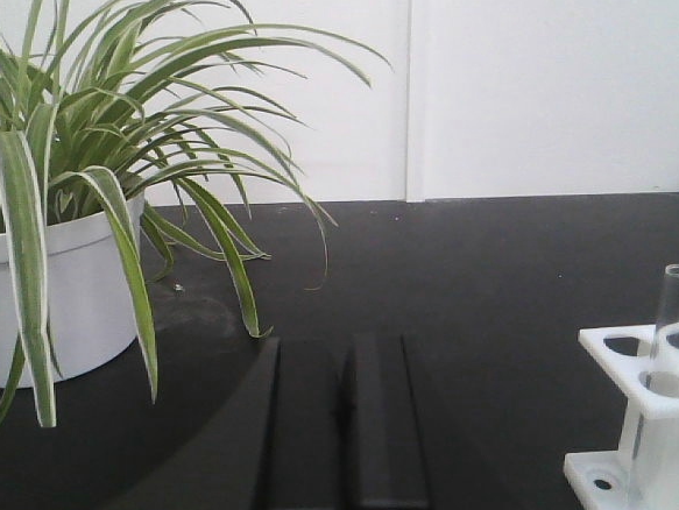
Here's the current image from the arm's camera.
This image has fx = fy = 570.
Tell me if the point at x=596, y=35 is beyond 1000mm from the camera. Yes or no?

No.

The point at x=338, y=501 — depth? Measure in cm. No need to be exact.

Approximately 8cm.

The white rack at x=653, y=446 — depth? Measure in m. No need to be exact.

Roughly 0.30m from the viewpoint.

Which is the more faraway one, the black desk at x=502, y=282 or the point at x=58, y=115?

The black desk at x=502, y=282 lies farther out.

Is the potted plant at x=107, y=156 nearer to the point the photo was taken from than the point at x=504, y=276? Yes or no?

Yes.

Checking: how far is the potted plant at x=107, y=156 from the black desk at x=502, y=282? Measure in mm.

I get 387mm.

